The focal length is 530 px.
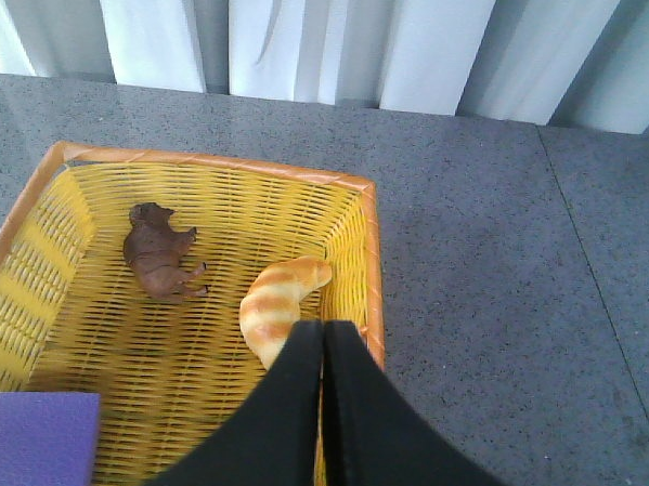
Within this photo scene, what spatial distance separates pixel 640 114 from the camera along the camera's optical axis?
67.0cm

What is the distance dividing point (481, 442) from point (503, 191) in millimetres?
286

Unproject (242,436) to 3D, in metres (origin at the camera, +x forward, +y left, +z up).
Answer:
(0.070, 0.011, -0.025)

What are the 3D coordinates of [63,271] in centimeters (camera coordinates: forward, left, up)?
(44.5, 21.6, -2.3)

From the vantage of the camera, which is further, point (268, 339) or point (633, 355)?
point (633, 355)

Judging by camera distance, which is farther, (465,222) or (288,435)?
(465,222)

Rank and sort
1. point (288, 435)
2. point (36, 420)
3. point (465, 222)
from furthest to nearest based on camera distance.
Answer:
point (465, 222), point (36, 420), point (288, 435)

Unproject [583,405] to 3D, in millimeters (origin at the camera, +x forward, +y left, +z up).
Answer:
(458, -218, -137)

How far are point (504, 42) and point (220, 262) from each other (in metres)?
0.396

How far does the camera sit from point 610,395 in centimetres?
46.7

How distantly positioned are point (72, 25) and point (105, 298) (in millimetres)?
334

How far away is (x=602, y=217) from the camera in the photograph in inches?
23.47

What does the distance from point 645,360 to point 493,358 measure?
0.470 ft

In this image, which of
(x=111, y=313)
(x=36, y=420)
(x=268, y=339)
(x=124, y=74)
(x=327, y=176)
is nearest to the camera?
(x=36, y=420)

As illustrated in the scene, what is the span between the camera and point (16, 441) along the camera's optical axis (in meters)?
0.319

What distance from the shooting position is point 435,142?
2.076 feet

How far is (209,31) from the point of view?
58.3cm

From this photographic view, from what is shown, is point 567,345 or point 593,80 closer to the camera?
point 567,345

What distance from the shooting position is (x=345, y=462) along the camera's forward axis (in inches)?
2.62

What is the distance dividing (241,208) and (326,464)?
16.17 inches

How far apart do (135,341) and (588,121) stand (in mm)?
610

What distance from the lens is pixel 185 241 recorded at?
0.465 m

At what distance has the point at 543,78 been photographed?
2.030 feet
